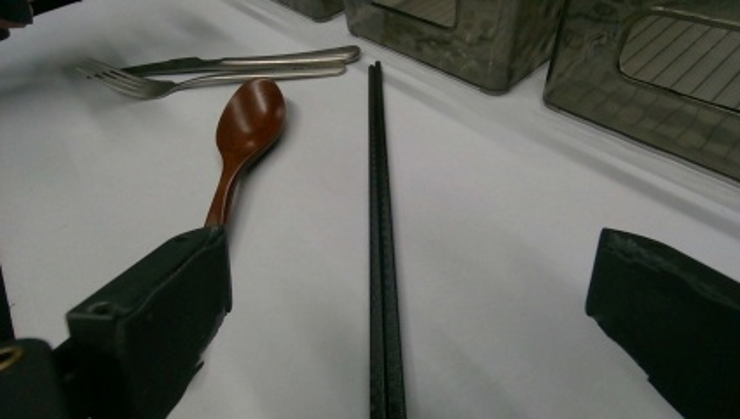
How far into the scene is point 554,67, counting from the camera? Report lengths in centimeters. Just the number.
20.1
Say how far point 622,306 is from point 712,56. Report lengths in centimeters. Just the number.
23.8
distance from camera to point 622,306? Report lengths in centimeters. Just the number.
7.7
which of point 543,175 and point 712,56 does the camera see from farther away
point 712,56
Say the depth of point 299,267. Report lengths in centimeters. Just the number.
16.9
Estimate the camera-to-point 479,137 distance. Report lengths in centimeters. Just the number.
20.8
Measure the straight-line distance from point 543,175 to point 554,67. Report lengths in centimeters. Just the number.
6.3
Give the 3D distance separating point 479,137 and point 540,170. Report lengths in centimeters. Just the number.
3.8
